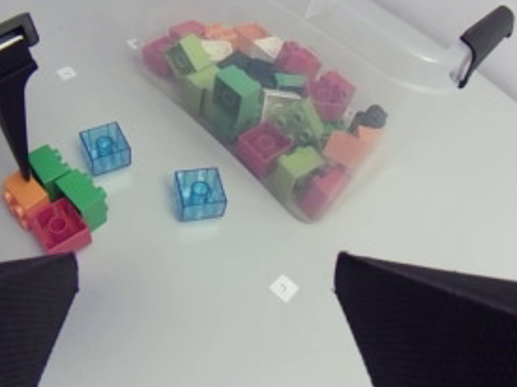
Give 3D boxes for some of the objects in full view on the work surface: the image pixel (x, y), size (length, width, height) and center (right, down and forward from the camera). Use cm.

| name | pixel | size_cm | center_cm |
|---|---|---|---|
| blue translucent toy brick | [199, 193] | [3.4, 3.3, 2.4] | [-4.3, 0.4, 30.3] |

